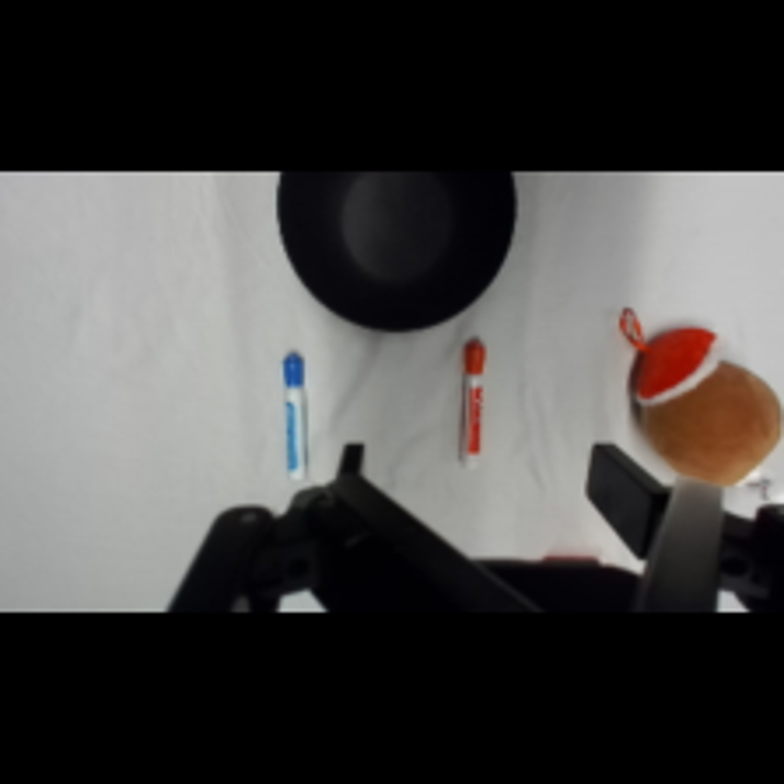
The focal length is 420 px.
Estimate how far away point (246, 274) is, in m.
0.378
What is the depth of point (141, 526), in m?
0.441
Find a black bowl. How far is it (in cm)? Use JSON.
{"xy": [393, 250], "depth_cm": 36.9}
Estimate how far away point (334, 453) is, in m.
0.421
